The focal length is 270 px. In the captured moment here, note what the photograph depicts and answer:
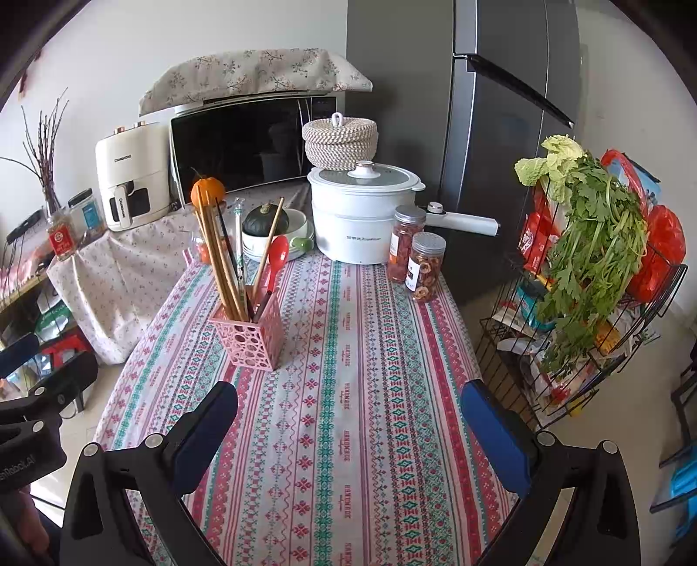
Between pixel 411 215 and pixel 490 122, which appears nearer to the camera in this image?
pixel 411 215

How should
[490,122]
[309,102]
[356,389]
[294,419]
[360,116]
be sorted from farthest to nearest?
1. [360,116]
2. [309,102]
3. [490,122]
4. [356,389]
5. [294,419]

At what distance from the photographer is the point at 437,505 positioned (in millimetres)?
220

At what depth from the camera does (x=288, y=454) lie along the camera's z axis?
274 mm

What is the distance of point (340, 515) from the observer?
21.8 cm

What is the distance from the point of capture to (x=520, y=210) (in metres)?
0.773

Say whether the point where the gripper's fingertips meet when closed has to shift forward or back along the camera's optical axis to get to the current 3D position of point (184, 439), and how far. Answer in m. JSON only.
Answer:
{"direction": "back", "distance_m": 0.065}

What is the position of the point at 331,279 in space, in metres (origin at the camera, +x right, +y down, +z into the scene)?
(-0.038, -0.053, 0.527)

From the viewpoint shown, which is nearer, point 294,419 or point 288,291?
point 294,419

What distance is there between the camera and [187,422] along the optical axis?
0.071 metres

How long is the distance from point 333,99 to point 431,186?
0.366m

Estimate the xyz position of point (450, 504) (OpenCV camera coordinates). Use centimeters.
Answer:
(10.8, 21.6, 21.8)

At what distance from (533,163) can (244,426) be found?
0.540m

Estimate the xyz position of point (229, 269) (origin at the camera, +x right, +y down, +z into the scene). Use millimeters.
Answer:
(-154, -47, 318)

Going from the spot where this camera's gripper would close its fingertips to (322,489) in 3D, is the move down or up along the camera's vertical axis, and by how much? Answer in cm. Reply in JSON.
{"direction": "down", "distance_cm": 16.4}

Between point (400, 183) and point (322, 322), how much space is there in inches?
11.91

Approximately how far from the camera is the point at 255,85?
17.56 inches

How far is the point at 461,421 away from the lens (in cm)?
30.0

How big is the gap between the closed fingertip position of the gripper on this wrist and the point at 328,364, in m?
0.257

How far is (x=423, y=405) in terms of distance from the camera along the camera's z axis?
12.88 inches

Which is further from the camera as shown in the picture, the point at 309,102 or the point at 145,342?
the point at 309,102

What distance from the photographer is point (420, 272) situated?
44.0 cm

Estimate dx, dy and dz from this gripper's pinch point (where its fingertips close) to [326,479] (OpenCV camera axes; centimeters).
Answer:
(-2.8, 15.6, 12.4)

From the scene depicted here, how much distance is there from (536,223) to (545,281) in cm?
10.3

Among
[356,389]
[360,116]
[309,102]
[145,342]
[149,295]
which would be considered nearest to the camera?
[356,389]

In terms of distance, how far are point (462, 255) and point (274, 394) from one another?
2.149 ft

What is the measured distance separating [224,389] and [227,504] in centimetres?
24.2
